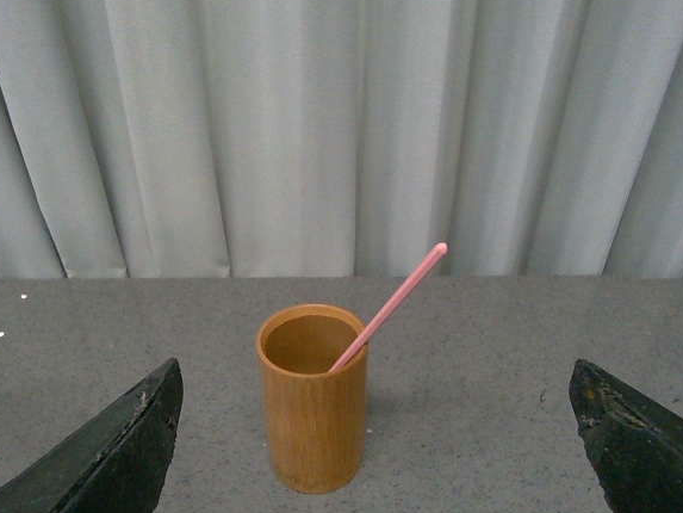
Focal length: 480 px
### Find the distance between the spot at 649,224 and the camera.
67.9 centimeters

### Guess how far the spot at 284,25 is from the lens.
49.9 centimeters

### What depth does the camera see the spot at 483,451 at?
41.4 centimeters

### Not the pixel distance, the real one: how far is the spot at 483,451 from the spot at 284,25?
46.0 centimeters

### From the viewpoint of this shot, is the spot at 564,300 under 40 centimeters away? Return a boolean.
false

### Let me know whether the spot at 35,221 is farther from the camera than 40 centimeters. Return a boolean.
true

